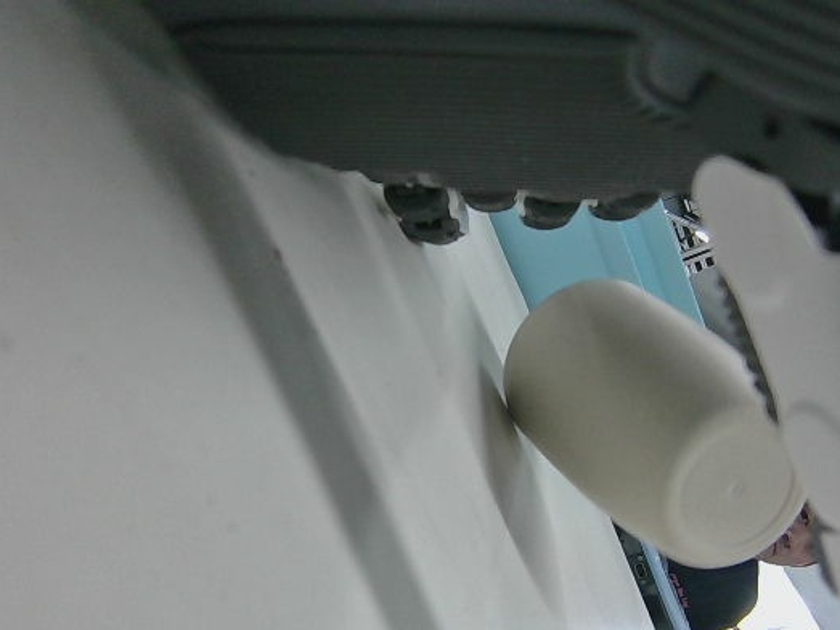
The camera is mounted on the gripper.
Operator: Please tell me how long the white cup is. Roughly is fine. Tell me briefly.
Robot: The maximum extent of the white cup is roughly 0.11 metres.
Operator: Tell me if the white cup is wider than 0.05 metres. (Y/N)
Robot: Y
